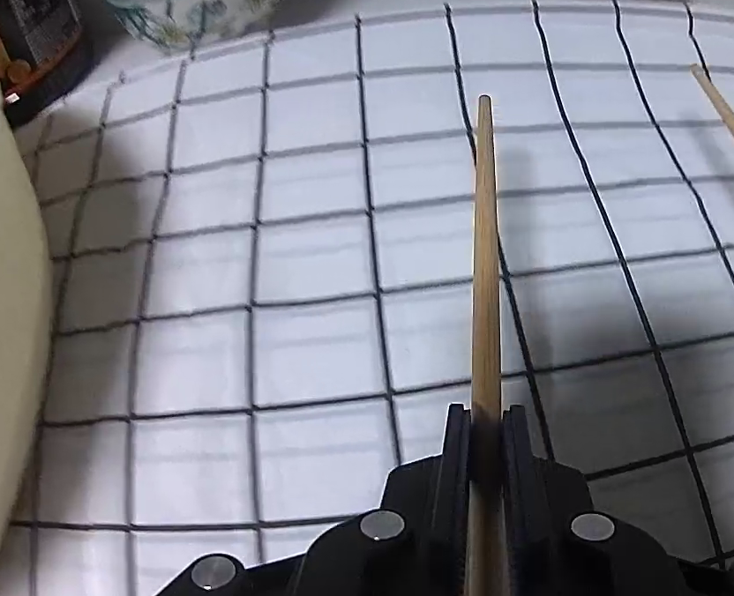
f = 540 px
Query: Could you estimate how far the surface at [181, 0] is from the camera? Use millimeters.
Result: The surface at [181, 0] sits about 238 mm away.
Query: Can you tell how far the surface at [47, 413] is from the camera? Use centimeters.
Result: It's about 18.7 cm away.
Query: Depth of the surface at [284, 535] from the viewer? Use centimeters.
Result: I'd say 15.8 cm.
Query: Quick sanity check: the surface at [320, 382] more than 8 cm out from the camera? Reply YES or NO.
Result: YES
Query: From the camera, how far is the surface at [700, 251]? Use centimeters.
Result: Roughly 19.2 cm.
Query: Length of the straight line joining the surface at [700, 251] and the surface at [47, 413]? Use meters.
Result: It comes to 0.274 m.
